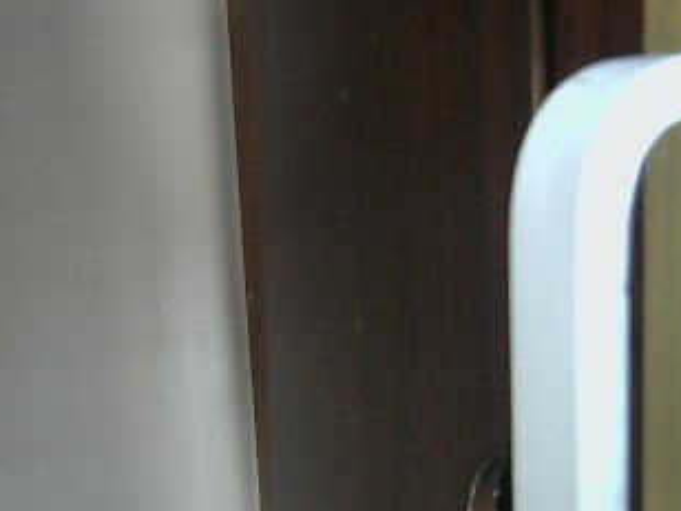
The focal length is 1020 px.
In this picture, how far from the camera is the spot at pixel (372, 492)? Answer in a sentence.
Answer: The spot at pixel (372, 492) is at a depth of 23.3 cm.
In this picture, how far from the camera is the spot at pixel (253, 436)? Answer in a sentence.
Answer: The spot at pixel (253, 436) is at a depth of 28.3 cm.
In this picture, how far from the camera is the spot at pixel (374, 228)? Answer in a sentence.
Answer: The spot at pixel (374, 228) is at a depth of 21.8 cm.
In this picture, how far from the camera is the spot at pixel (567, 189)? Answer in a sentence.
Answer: The spot at pixel (567, 189) is at a depth of 12.2 cm.
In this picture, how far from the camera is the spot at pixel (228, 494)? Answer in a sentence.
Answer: The spot at pixel (228, 494) is at a depth of 28.0 cm.
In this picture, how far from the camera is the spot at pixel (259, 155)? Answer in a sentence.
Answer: The spot at pixel (259, 155) is at a depth of 25.8 cm.
